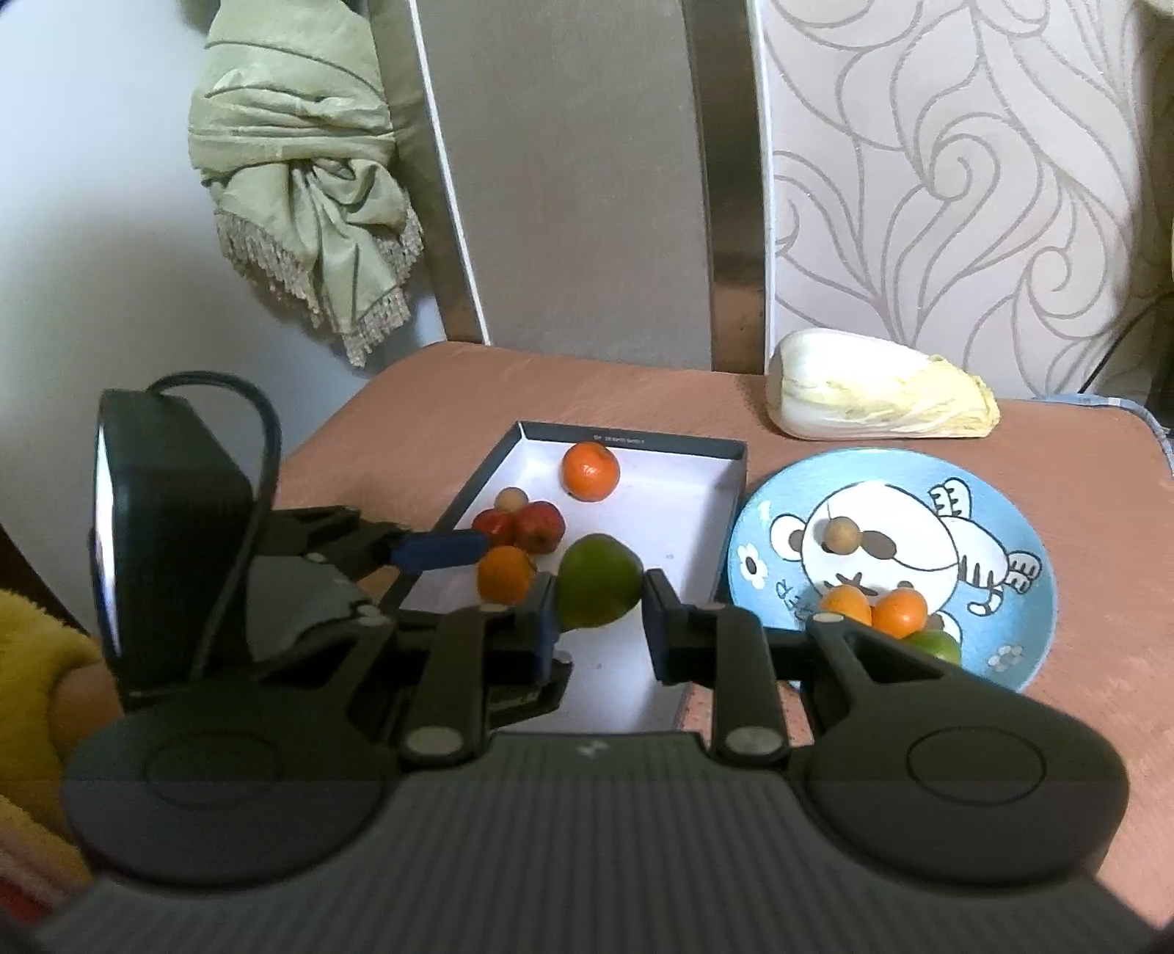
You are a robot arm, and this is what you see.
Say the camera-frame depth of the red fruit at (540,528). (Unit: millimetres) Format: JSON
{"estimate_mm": 338}
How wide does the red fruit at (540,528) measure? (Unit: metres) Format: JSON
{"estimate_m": 0.032}
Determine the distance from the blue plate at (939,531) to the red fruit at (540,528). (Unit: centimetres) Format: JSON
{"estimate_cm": 26.4}
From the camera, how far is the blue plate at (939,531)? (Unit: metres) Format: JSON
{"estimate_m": 0.307}
